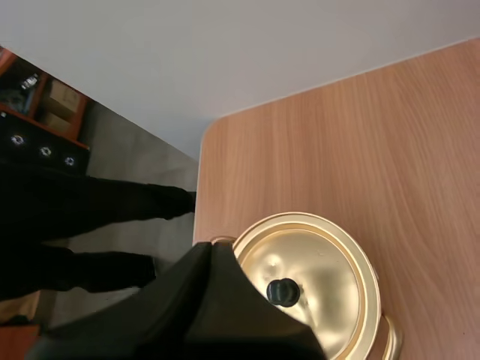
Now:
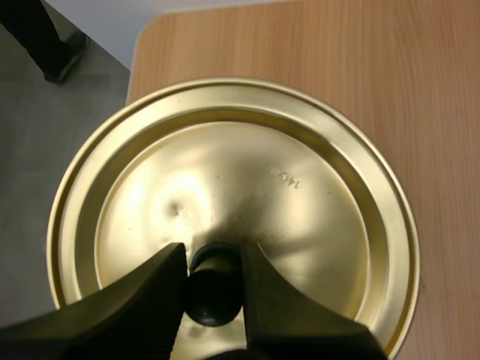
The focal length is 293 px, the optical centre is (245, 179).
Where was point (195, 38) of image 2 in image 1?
[243, 130]
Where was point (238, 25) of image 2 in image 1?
[274, 115]
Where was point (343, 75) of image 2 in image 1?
[362, 136]
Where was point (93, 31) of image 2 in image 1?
[171, 139]
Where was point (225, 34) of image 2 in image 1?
[264, 123]
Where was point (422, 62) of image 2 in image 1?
[428, 113]
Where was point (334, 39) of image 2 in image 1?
[349, 110]
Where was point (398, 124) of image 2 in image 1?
[418, 167]
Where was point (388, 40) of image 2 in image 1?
[394, 102]
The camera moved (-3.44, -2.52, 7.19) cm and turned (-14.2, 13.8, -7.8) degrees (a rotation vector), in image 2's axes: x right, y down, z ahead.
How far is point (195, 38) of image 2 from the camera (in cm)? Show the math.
Match in image 1: (243, 130)
Lens distortion: small
With the camera's turn undone = (243, 130) rotated by (14.2, -13.8, 7.8) degrees = (181, 43)
Shift in x = 181 - 195 = -14 px
Pixels from centre = 181 - 245 = -64 px
Depth = (focal length * move right - pixels from centre * move ahead) / shift = (293 * (-3.44) - (-64) * 7.19) / (-14) = (-1007.92 - (-460.16)) / (-14) = -547.76 / (-14) = 39.1 cm
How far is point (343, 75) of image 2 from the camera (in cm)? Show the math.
Match in image 1: (362, 136)
Lens distortion: small
With the camera's turn undone = (362, 136) rotated by (14.2, -13.8, 7.8) degrees = (300, 75)
Shift in x = 300 - 343 = -43 px
Pixels from centre = 300 - 245 = 55 px
Depth = (focal length * move right - pixels from centre * move ahead) / shift = (293 * (-3.44) - 55 * 7.19) / (-43) = (-1007.92 - 395.45) / (-43) = -1403.37 / (-43) = 32.6 cm
